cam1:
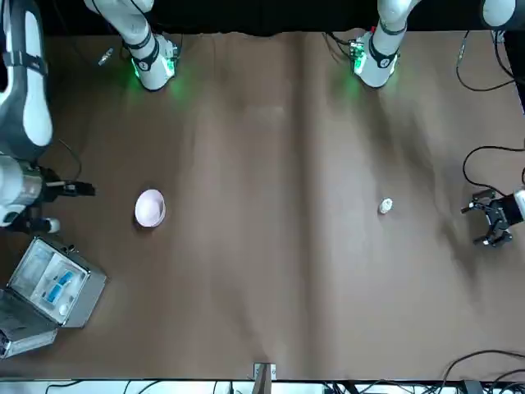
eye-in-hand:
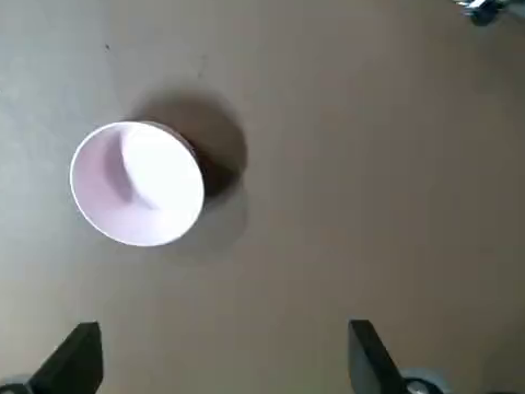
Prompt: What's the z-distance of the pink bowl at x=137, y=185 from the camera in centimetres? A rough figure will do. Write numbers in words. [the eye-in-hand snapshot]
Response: Forty-two centimetres

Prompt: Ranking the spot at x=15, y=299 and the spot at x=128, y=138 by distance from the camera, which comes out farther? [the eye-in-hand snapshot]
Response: The spot at x=15, y=299

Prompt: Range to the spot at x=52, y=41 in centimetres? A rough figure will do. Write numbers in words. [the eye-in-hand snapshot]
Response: Thirty-six centimetres

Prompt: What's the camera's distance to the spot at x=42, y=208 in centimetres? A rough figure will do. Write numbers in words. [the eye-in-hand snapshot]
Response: Forty-four centimetres

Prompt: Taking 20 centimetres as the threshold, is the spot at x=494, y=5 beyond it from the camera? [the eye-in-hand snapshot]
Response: Yep

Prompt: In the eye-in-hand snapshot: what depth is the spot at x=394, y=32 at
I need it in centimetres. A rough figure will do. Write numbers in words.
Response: Thirty-five centimetres

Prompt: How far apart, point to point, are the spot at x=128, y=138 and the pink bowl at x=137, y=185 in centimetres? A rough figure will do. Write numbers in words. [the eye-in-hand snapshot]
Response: Five centimetres

